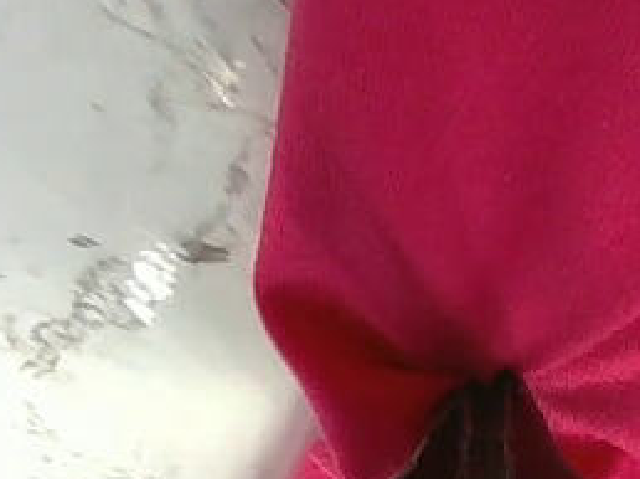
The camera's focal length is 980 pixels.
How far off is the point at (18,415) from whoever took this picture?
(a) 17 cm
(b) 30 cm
(a)
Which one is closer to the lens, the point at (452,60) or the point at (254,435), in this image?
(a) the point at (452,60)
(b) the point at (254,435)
(a)
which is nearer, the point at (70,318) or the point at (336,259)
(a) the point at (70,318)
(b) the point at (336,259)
(b)
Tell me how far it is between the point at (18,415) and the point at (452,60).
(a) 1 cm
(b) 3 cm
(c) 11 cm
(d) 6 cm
(c)
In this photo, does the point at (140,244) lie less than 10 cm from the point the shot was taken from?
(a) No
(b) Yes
(a)
